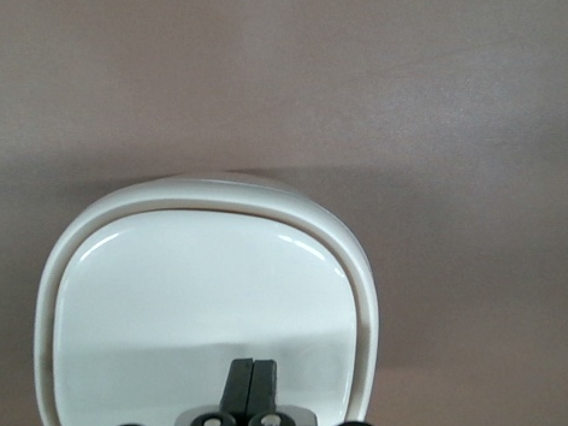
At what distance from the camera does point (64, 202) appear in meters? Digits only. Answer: 0.303
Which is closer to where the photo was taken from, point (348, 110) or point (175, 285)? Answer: point (175, 285)
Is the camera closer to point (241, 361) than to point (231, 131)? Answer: Yep.
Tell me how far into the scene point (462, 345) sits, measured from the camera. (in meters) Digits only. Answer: 0.326
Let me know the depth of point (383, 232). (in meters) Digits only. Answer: 0.312
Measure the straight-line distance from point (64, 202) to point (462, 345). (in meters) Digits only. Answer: 0.289
